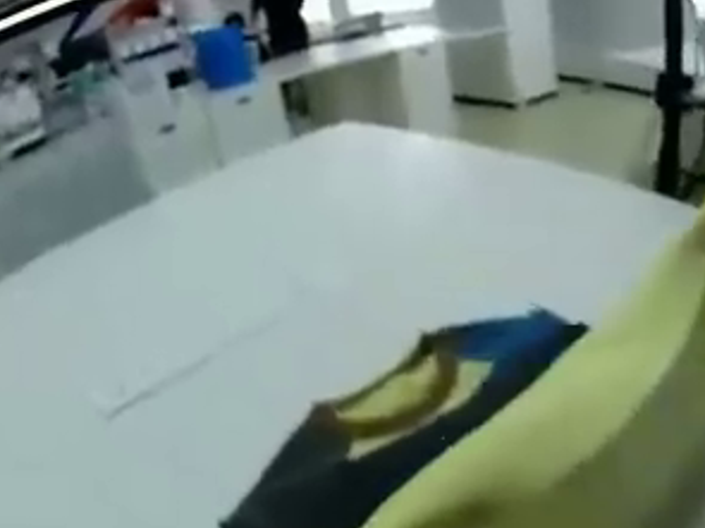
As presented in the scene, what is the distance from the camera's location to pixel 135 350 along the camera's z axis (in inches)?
20.97

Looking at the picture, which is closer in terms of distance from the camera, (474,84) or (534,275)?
(534,275)

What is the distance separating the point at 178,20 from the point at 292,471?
629.3cm

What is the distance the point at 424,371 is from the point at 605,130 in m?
3.39

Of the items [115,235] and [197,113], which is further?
[197,113]

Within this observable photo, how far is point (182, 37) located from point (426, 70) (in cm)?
377.8

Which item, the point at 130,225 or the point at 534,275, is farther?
the point at 130,225

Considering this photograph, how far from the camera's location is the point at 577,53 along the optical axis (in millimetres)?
4201

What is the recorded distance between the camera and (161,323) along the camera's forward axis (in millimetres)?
570

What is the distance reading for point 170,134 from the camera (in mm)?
2182

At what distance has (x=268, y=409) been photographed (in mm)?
416

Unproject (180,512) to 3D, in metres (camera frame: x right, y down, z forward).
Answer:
(-0.132, 0.184, 0.334)

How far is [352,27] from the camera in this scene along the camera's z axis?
430.1 centimetres

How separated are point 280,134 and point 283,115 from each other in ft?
0.33

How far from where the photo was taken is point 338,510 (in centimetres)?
30.2

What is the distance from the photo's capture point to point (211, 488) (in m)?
0.35

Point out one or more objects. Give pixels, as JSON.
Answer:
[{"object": "yellow garment", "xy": [596, 438]}]

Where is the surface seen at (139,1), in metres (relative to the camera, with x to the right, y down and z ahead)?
(-2.512, -3.261, 5.158)
